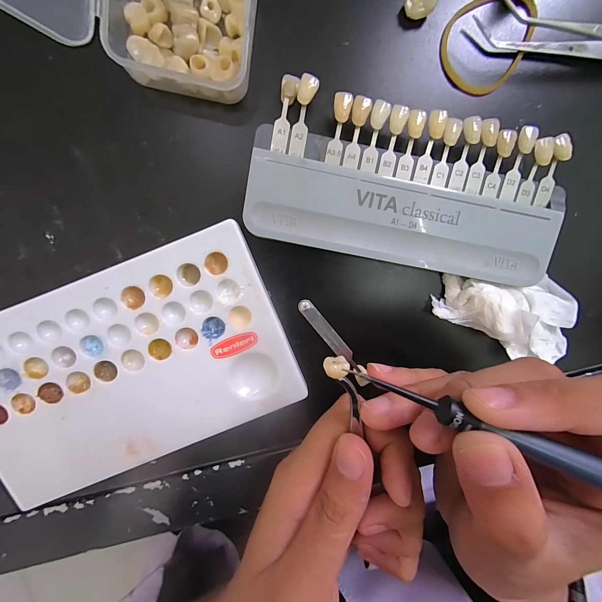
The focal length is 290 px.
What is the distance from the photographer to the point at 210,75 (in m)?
0.117

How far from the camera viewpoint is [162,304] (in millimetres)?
133

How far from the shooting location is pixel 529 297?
14.5 cm

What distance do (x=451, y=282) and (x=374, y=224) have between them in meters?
0.051

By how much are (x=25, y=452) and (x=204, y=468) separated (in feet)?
0.276

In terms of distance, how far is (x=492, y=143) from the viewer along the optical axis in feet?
0.427

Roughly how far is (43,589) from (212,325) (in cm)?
75.5

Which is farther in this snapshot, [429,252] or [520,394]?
[429,252]

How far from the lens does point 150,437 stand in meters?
0.142

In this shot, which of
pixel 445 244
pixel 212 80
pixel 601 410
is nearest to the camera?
pixel 601 410

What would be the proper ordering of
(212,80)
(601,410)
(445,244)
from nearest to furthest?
(601,410)
(212,80)
(445,244)

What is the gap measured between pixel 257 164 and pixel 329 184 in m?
0.033

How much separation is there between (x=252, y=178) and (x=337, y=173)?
0.038 m

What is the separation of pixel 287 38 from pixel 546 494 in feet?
1.690

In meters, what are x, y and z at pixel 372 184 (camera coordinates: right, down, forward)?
(0.033, -0.053, 0.132)

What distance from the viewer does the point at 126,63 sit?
0.374 feet

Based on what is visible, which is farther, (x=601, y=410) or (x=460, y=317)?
(x=460, y=317)

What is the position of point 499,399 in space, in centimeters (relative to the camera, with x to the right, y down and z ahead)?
(5.6, 2.8, 8.1)

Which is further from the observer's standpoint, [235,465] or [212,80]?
[235,465]

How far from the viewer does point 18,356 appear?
0.432ft

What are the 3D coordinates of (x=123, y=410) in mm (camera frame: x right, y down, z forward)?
(-86, 53, 140)

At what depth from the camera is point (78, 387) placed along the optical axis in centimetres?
13.7

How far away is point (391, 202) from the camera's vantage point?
0.134 metres
